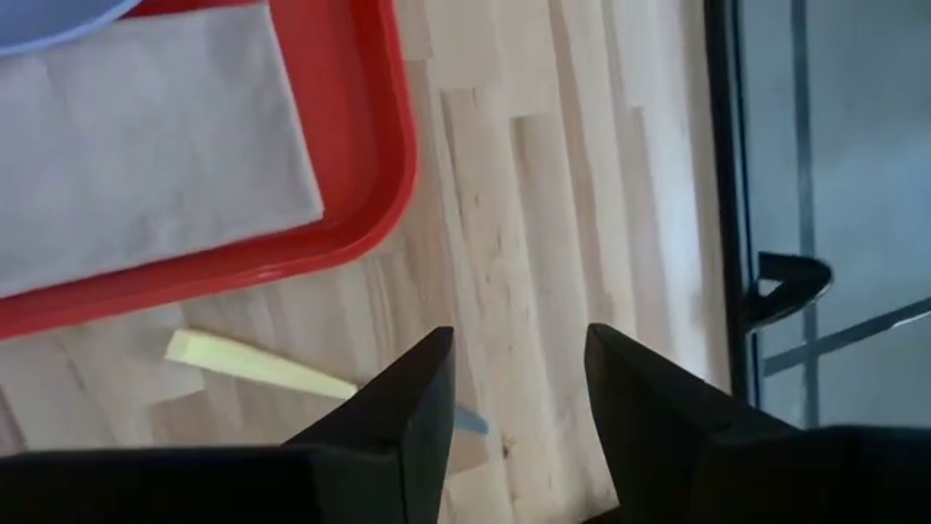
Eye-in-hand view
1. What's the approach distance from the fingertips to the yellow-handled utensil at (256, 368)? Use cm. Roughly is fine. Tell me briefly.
The yellow-handled utensil at (256, 368) is 14 cm ahead.
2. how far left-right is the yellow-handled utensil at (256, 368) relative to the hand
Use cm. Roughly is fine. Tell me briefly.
Best guess: 14 cm to the left.
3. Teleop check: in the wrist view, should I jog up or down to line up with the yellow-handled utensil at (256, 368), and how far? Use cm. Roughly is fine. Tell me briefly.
Nudge it 10 cm down.
